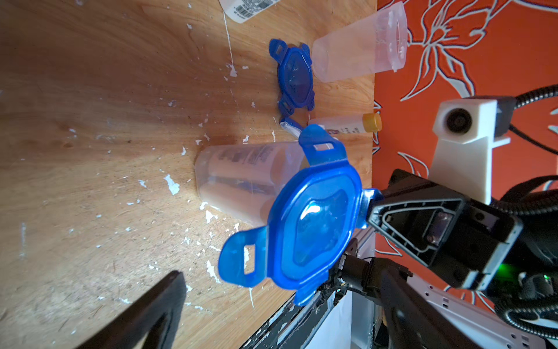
[request] Estimate how much forward motion is left before the fingertips draw even with the blue lid at (x=320, y=205).
[reply] I'd say 1.5 inches.
[request] To get the tool pointing straight at the blue lid at (x=320, y=205), which way do I go and by how much?
[reply] Shift 0.9 inches to the right and 0.5 inches up.
